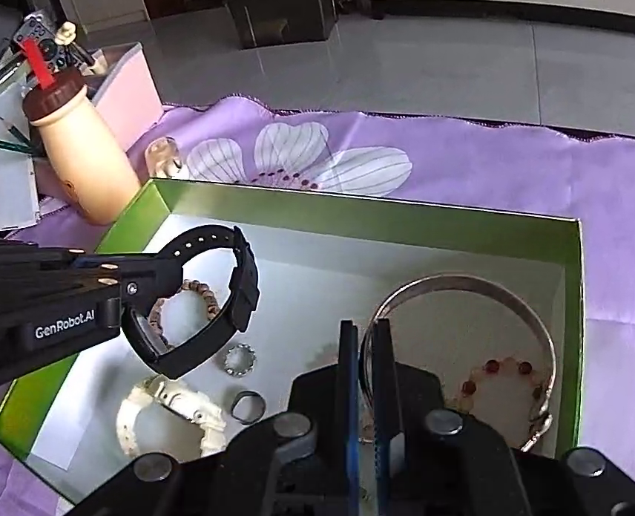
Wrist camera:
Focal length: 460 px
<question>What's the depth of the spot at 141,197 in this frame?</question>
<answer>0.299 meters.</answer>
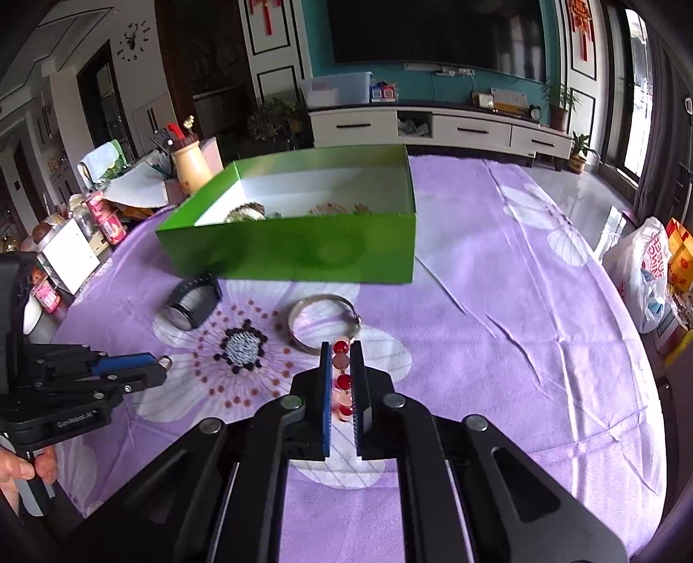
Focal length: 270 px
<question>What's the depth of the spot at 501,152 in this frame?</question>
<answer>1.545 meters.</answer>
